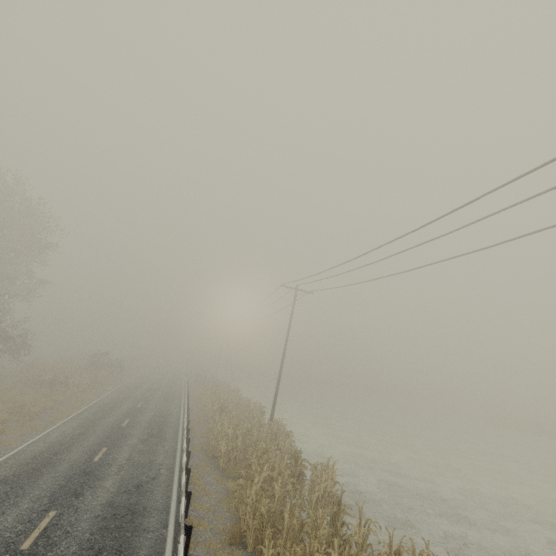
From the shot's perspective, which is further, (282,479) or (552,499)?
(552,499)

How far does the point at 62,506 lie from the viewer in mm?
9133

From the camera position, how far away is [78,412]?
2020cm

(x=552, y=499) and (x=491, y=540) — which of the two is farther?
(x=552, y=499)

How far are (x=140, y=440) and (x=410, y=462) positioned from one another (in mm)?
19595

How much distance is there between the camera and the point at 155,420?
2031 cm

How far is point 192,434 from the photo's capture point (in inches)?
750

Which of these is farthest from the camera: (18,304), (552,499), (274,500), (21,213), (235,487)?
(18,304)

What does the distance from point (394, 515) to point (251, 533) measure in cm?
781

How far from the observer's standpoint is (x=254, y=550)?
344 inches

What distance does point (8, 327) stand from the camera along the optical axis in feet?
88.9

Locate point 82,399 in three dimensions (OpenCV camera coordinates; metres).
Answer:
(-17.50, 10.82, 24.83)

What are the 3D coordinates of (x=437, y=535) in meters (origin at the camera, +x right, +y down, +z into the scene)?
(6.63, 10.71, 11.55)

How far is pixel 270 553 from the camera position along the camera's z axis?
24.1 feet

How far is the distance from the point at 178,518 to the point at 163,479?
2.80 meters

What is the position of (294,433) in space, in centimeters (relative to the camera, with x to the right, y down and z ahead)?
(154, 1409, 2527)

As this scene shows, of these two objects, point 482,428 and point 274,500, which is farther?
point 482,428

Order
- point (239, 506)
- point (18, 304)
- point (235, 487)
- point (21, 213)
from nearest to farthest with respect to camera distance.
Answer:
1. point (239, 506)
2. point (235, 487)
3. point (21, 213)
4. point (18, 304)

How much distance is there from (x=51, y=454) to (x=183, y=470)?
6.72 m

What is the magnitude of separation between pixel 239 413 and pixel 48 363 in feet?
94.3

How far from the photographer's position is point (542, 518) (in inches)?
585
